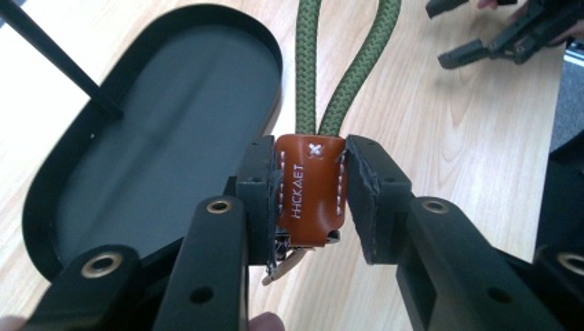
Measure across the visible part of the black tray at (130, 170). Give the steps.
Physical size ≈ 29.8 cm
Edges: (67, 264), (251, 18)
Apparent size = sqrt((251 - 67)^2 + (264 - 18)^2) = 307 px
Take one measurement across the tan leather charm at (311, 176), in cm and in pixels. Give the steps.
Physical size ≈ 3.7 cm
Edges: (310, 136), (314, 246)
Apparent size = sqrt((314 - 310)^2 + (246 - 136)^2) = 110 px
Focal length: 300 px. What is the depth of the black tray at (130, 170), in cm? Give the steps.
Distance from the camera = focal length * physical size / apparent size = 300 * 29.8 / 307 = 29.1 cm
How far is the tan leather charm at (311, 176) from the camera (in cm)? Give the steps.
Distance from the camera = focal length * physical size / apparent size = 300 * 3.7 / 110 = 10.1 cm
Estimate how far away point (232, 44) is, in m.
0.331
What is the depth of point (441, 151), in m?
0.307
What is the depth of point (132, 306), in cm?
5.7
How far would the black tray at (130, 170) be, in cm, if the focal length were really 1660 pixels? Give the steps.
Distance from the camera = focal length * physical size / apparent size = 1660 * 29.8 / 307 = 161.1 cm
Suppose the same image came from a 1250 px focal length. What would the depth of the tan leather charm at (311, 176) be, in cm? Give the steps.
Distance from the camera = focal length * physical size / apparent size = 1250 * 3.7 / 110 = 42.0 cm
